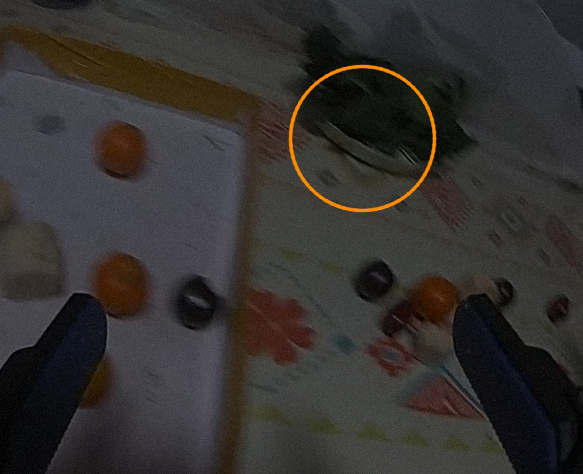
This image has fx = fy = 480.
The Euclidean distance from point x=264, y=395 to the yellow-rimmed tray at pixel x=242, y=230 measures 4.2 inches.
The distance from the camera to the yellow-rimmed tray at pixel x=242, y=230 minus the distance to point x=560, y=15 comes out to -42.3 inches.
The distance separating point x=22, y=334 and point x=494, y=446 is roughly 11.7 inches.
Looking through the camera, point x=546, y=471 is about 2.7 inches away.
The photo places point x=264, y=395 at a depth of 10.1 inches.
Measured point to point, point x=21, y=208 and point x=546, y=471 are 11.8 inches apart.
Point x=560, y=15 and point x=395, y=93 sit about 56.8 inches from each other.
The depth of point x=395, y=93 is 17.2 inches.
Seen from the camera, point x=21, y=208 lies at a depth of 10.5 inches.
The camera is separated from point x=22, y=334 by 8.6 inches.
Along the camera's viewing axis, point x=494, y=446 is 11.1 inches out.
